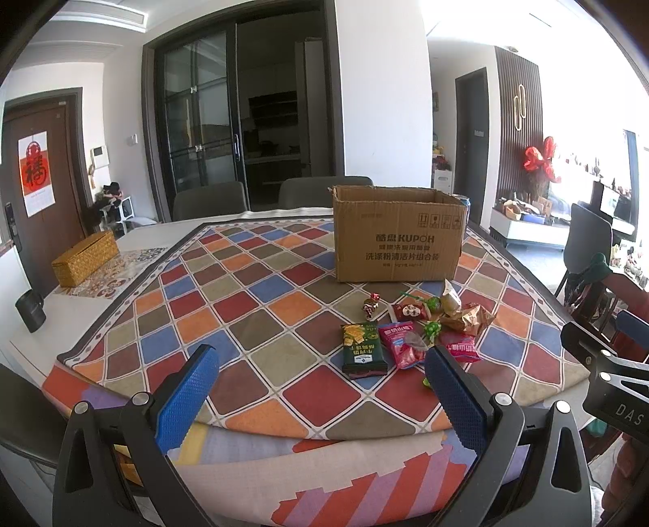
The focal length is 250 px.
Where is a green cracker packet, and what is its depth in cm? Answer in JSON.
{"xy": [364, 359], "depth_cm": 27.4}
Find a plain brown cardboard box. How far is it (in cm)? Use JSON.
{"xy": [377, 222], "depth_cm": 38.7}
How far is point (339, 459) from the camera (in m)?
0.188
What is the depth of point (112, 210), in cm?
151.8
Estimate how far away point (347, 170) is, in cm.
151.8
